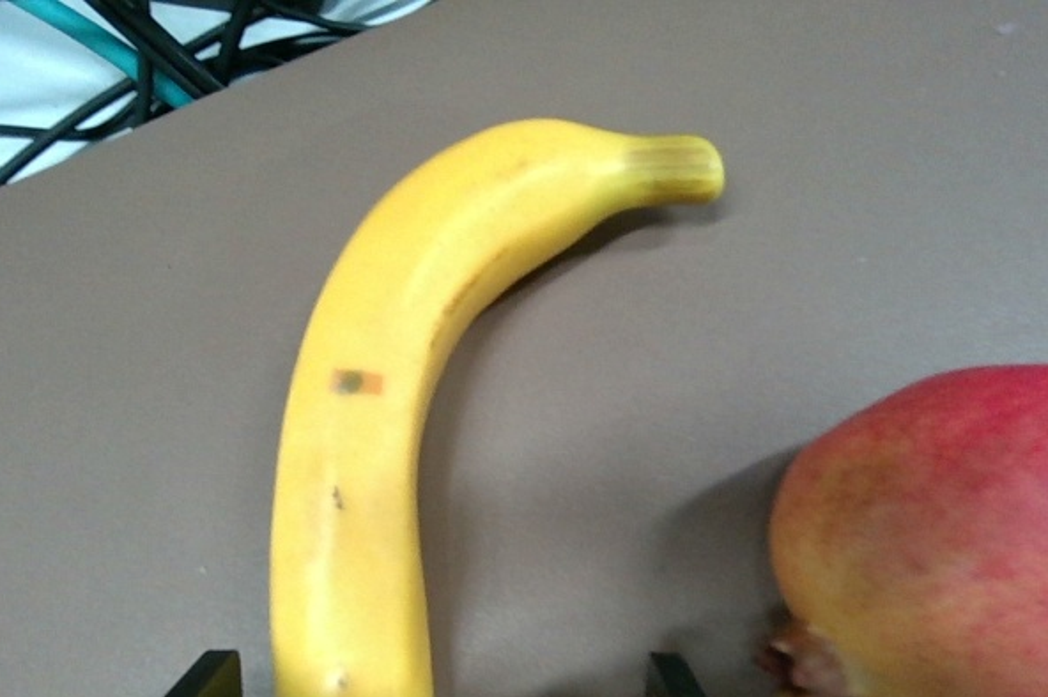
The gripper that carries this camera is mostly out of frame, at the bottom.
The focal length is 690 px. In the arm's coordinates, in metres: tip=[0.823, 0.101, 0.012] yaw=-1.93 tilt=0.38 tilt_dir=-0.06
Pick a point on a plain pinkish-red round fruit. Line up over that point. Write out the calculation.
Plain pinkish-red round fruit: at (909, 529)
Where the gripper would land: (444, 691)
Gap right in the image ≈ 0.088 m
Gap up in the image ≈ 0.030 m
Image right, in the arm's axes = (cos(yaw), sin(yaw)) = (cos(-1.93), sin(-1.93)) = (-0.352, -0.936)
Image up, in the arm's axes = (-sin(yaw), cos(yaw)) = (0.936, -0.352)
Move = gap right * image right + gap up * image up = 0.088 * (-0.352, -0.936) + 0.030 * (0.936, -0.352) = (-0.003, -0.093) m
Goal = tip + move = (0.823, 0.101) + (-0.003, -0.093) = (0.820, 0.008) m
Distance to move = sqrt((-0.003)^2 + (-0.093)^2) = 0.093 m
Lined up already (within 0.02 m)? 0.093 >= 0.02, so no
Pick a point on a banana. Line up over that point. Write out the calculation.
Banana: at (491, 207)
Where the gripper would land: (444, 691)
Gap right in the image ≈ 0.017 m
Gap up in the image ≈ 0.114 m
Image right, in the arm's axes = (cos(yaw), sin(yaw)) = (cos(-1.93), sin(-1.93)) = (-0.352, -0.936)
Image up, in the arm's axes = (-sin(yaw), cos(yaw)) = (0.936, -0.352)
Move = gap right * image right + gap up * image up = 0.017 * (-0.352, -0.936) + 0.114 * (0.936, -0.352) = (0.101, -0.056) m
Goal = tip + move = (0.823, 0.101) + (0.101, -0.056) = (0.924, 0.045) m
Distance to move = sqrt(0.101^2 + (-0.056)^2) = 0.115 m
Lined up already (within 0.02 m)? 0.115 >= 0.02, so no
